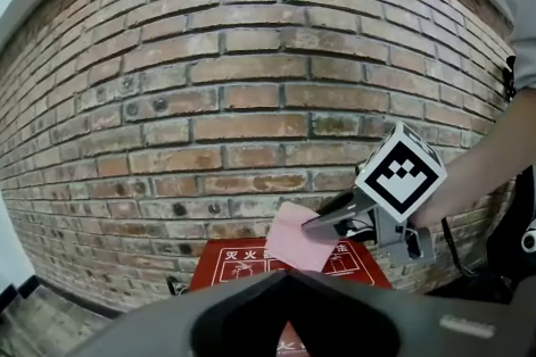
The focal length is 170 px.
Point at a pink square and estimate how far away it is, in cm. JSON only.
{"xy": [289, 245], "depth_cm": 27.1}
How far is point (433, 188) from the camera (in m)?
0.128
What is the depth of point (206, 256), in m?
0.329
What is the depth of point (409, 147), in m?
0.131
